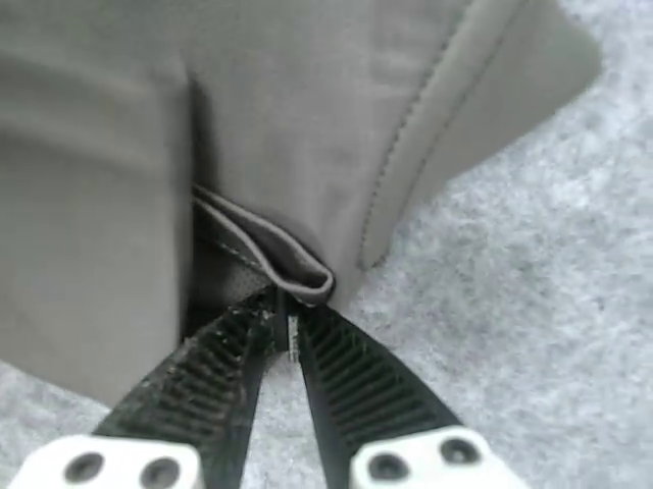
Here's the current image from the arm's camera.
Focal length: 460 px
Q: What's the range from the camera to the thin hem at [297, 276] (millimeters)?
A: Roughly 119 mm.
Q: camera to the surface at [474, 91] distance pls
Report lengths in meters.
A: Somewhere near 0.094 m.
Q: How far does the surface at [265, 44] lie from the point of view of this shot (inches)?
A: About 3.9 in from the camera.
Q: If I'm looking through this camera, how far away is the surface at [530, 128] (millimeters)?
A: About 97 mm.
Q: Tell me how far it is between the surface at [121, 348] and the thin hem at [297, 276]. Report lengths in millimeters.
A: That's roughly 58 mm.
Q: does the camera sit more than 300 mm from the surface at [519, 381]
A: No.
